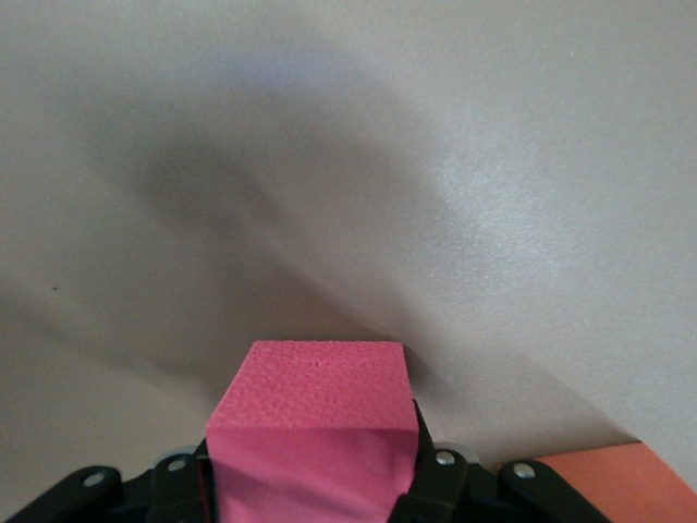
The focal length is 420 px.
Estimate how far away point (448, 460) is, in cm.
11.2
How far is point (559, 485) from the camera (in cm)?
10.0
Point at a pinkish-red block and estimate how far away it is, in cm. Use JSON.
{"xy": [313, 427], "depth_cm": 10.8}
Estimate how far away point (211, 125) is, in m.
0.156
